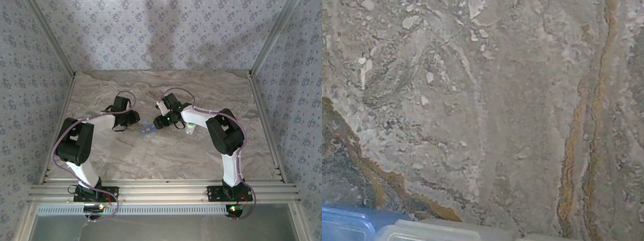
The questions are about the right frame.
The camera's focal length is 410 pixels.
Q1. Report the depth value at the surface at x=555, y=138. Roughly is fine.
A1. ~4 in.

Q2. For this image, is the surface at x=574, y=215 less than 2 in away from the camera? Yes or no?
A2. No.

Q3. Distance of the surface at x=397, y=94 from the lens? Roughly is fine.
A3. ~5 in.

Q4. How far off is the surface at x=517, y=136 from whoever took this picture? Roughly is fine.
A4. ~4 in.

